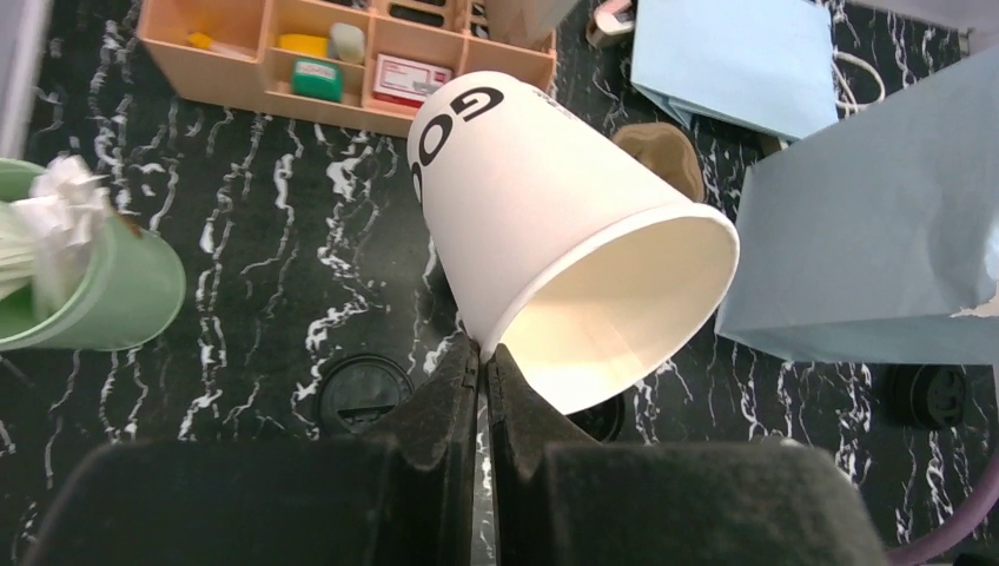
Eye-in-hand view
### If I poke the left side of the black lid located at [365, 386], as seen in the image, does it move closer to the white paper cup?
Yes.

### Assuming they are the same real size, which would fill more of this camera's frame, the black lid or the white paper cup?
The white paper cup.

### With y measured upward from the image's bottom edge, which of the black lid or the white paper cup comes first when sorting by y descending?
The white paper cup.

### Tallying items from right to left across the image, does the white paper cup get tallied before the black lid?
Yes.

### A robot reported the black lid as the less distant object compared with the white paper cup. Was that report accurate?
No.

